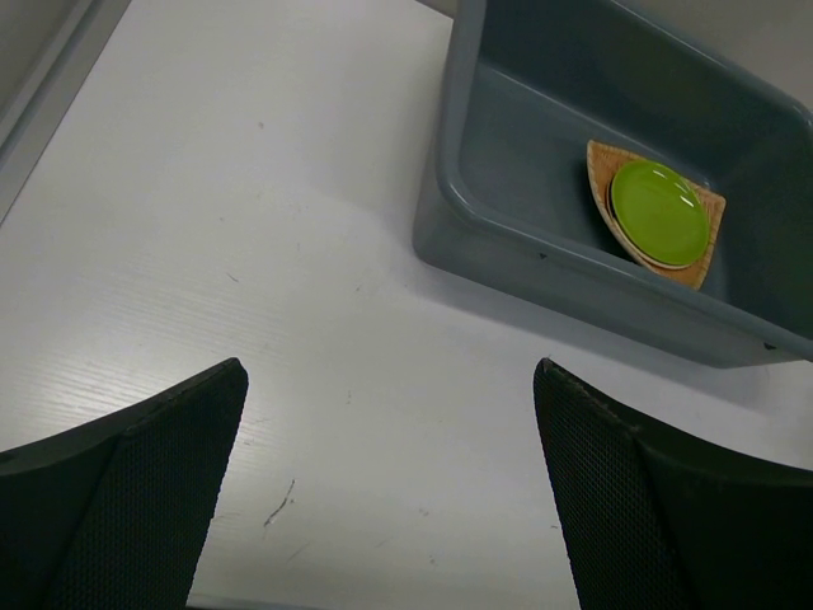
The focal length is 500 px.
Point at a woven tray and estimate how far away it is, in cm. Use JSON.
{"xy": [605, 159], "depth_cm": 62.7}
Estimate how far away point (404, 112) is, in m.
0.569
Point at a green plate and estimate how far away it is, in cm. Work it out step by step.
Pixel: (658, 210)
Endpoints: (618, 171), (702, 255)
Span in the image = √((702 − 618)² + (255 − 171)²) = 119 px
Actual span ≈ 14.8 cm
Depth = focal length × actual span / span in the image = 500 × 14.8 / 119 = 62.2 cm
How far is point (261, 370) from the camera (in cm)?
42.0
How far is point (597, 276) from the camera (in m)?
0.418
